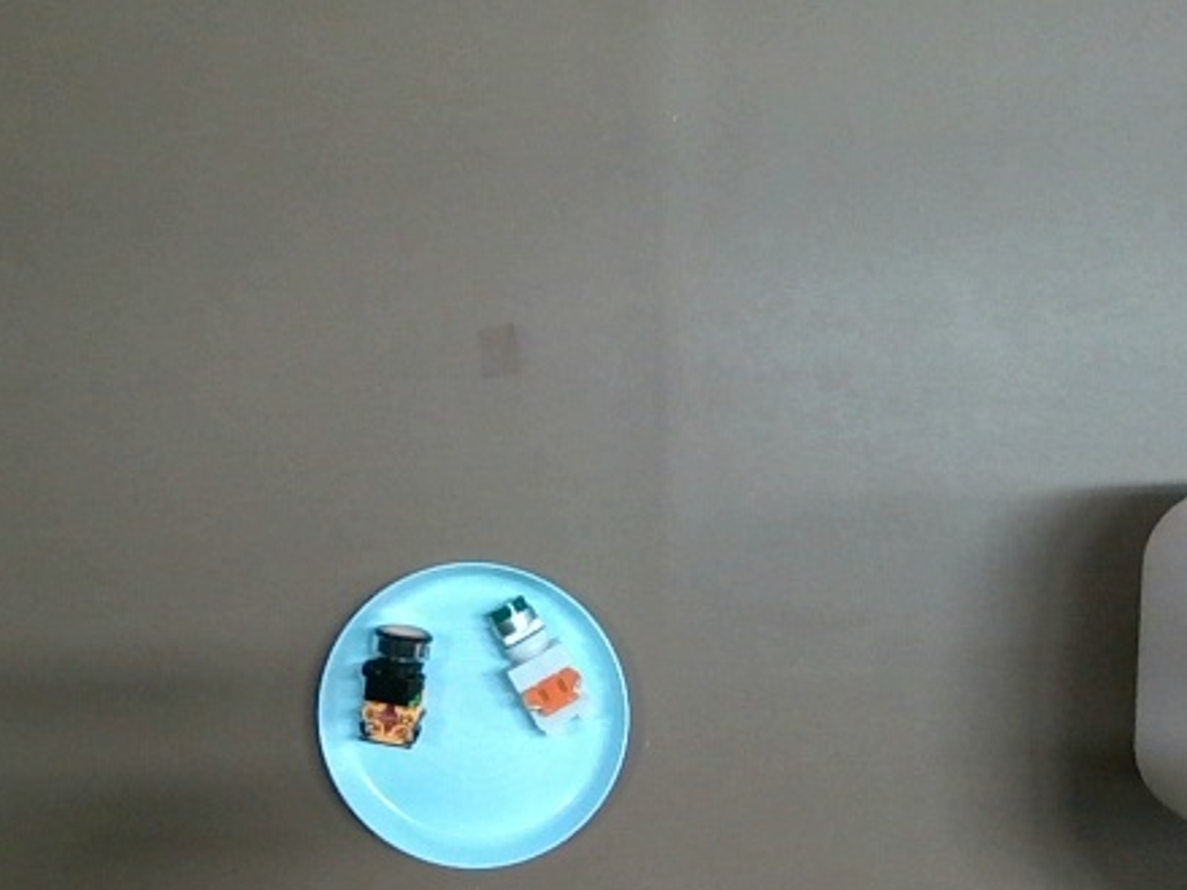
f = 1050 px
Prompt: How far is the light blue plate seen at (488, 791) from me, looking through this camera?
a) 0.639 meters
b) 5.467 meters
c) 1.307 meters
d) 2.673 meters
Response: a)

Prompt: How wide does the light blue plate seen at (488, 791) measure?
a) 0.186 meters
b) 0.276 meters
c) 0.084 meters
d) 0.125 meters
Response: a)

